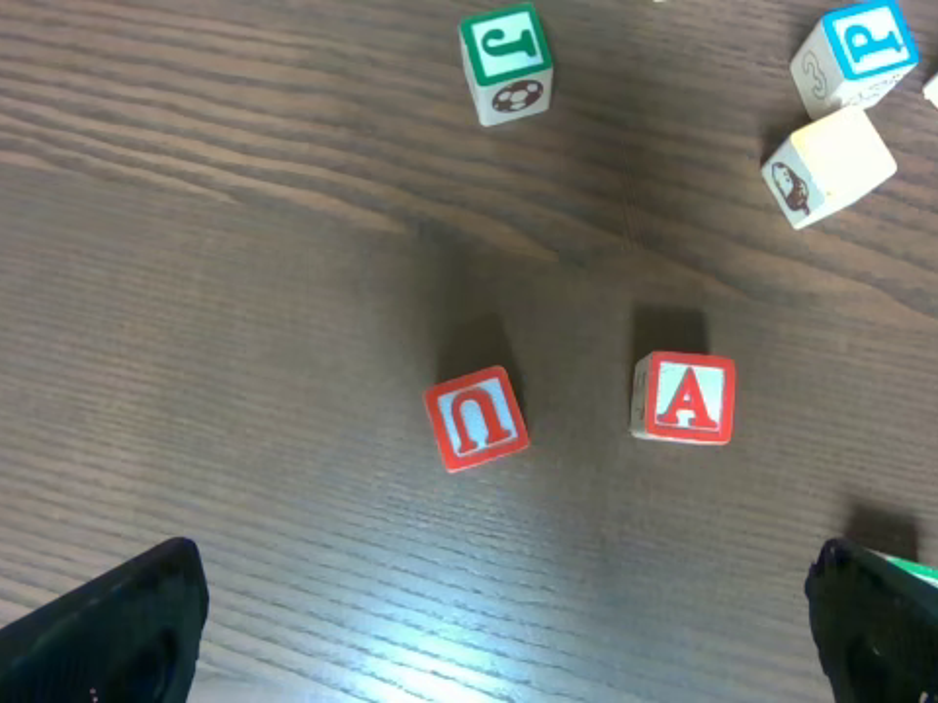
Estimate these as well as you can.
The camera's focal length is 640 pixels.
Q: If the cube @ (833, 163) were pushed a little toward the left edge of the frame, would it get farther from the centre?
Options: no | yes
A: no
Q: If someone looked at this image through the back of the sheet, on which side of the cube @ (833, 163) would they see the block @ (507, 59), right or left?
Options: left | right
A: right
